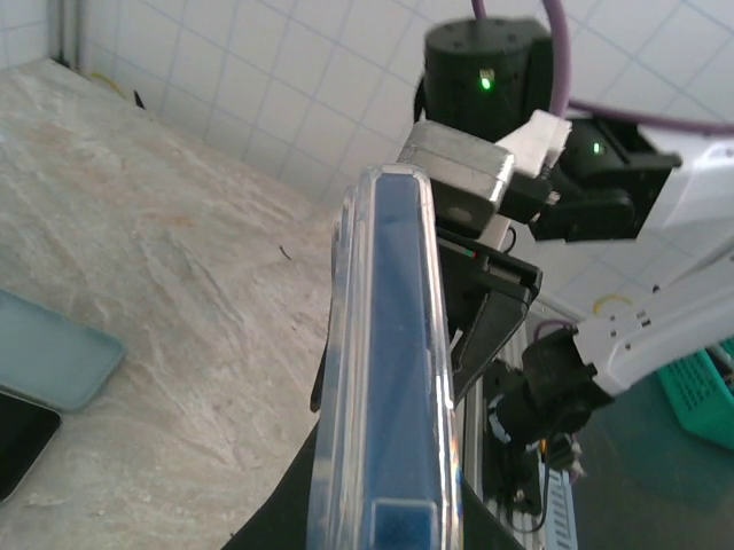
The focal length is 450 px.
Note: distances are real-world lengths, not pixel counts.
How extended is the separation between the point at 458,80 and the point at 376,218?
183 mm

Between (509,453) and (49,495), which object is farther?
(509,453)

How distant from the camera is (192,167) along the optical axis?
2.018 ft

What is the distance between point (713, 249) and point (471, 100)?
25.83 inches

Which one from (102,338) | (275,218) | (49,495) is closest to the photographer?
(49,495)

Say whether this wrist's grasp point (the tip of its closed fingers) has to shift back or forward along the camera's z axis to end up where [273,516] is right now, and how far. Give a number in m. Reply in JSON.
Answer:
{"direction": "back", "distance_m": 0.039}

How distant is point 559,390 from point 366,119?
1.507 feet

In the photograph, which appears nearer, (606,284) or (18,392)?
(18,392)

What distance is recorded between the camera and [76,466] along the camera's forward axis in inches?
12.93

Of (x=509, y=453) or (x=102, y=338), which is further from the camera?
(x=509, y=453)

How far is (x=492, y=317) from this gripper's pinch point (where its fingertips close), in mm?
124

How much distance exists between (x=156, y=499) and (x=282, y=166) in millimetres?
541

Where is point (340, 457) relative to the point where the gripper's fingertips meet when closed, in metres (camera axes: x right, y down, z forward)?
(-0.004, -0.013, -0.045)

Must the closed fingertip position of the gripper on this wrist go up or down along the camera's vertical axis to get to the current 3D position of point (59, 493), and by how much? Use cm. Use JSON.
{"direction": "down", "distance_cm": 12.0}

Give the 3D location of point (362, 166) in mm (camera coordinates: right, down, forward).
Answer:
(-4, -177, 721)

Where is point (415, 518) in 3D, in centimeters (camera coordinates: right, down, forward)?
(0.5, 2.5, 4.7)

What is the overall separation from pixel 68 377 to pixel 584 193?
0.409 m

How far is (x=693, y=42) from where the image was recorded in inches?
21.33

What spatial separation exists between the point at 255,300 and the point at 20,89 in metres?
0.419

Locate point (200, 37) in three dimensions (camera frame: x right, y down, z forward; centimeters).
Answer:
(-24.0, -34.8, 64.5)

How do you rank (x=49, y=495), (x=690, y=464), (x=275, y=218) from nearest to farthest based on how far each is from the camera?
(x=49, y=495), (x=275, y=218), (x=690, y=464)

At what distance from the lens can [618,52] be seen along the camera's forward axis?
56.2 centimetres

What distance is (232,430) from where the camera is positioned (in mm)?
399

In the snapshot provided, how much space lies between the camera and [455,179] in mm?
164

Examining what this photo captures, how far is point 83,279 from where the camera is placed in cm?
43.2

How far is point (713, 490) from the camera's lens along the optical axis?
0.645 m

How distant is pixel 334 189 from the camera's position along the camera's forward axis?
75.7 cm
